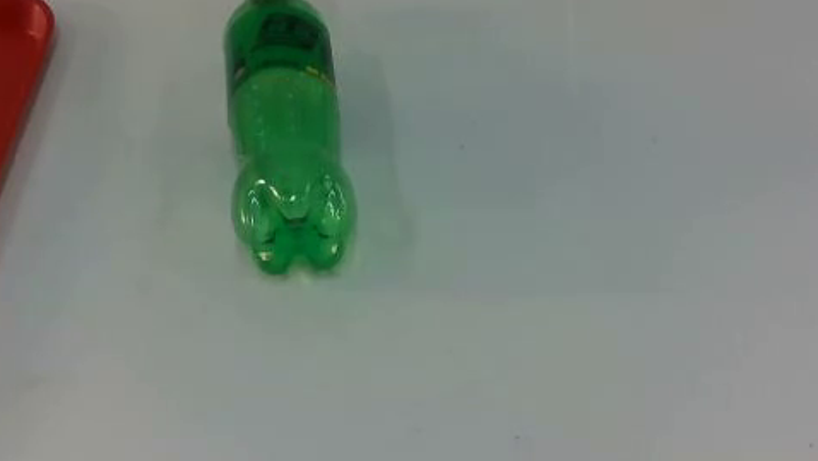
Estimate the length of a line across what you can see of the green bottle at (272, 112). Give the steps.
Real span: about 5.6 cm
Edge pixels: (230, 117), (337, 106)
Span in the image = sqrt((337 - 230)^2 + (117 - 106)^2) = 108 px
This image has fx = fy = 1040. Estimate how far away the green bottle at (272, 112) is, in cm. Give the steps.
Distance = focal length * real span / span in the image = 1040 * 5.6 / 108 = 53.9 cm
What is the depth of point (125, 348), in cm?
50.0
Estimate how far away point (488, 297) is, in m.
0.512
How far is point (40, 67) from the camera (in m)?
0.631
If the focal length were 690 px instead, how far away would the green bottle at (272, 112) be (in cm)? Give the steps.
Distance = focal length * real span / span in the image = 690 * 5.6 / 108 = 35.8 cm
